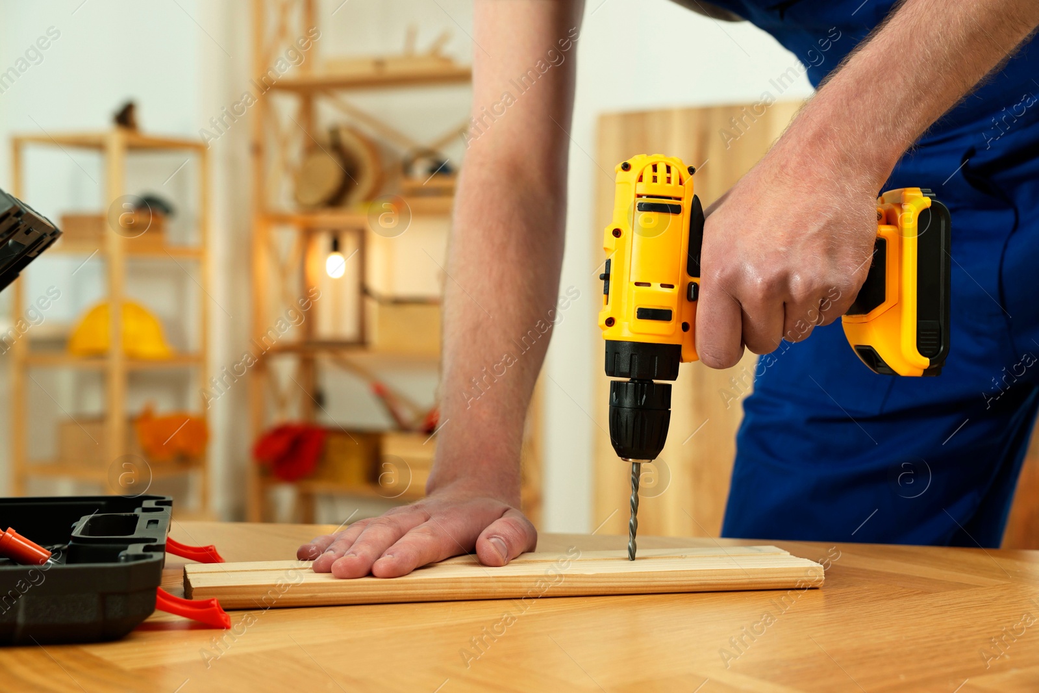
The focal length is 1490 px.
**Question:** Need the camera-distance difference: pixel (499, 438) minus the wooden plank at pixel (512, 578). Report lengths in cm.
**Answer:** Roughly 18.6 centimetres.

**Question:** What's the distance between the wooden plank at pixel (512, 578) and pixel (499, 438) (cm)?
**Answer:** Roughly 20.0 centimetres.

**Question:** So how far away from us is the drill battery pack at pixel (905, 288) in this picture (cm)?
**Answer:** Roughly 94.2 centimetres.

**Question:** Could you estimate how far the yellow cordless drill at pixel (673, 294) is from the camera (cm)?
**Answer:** Roughly 93.8 centimetres.

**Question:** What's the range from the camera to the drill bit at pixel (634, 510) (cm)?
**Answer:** Roughly 97.4 centimetres.

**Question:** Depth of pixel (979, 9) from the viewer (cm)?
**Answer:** Roughly 90.3 centimetres.

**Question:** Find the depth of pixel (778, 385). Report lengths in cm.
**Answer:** Roughly 128.7 centimetres.

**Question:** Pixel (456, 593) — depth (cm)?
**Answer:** Roughly 90.2 centimetres.

